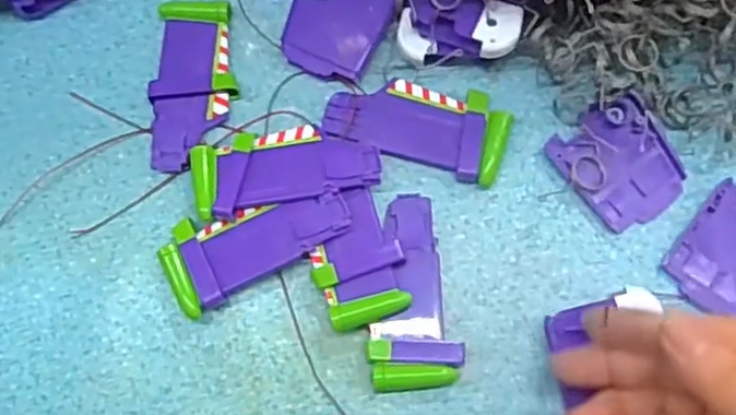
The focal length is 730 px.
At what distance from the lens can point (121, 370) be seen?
0.34 metres

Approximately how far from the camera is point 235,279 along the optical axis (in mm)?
341

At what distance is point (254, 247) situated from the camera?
1.133 feet

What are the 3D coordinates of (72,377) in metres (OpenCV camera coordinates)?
(-0.140, 0.080, 0.344)

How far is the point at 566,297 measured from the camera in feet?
1.13

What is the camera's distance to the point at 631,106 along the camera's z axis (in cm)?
35.7

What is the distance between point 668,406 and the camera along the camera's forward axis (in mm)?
296

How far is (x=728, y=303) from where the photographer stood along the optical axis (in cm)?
33.7

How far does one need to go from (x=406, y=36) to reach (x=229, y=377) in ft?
0.61

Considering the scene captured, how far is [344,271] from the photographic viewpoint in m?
0.34

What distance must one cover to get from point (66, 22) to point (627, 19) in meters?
0.28

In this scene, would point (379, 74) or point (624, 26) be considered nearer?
point (624, 26)

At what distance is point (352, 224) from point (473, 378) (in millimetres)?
91

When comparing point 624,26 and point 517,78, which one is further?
point 517,78

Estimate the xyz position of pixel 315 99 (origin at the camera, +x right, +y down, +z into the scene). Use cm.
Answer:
(-2.7, -5.5, 37.2)

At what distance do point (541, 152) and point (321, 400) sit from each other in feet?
0.53

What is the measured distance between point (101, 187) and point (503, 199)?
20.1 centimetres

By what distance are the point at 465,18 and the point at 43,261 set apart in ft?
0.78

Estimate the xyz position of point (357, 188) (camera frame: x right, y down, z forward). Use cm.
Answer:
(-0.5, -0.9, 34.9)

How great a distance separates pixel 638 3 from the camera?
1.115 ft
